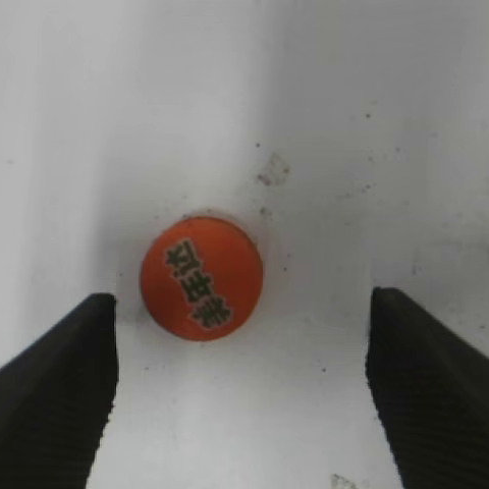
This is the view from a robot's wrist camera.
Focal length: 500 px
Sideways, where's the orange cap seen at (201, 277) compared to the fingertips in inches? left 0.4
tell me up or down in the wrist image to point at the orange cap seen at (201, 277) up
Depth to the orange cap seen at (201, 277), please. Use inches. 4.4
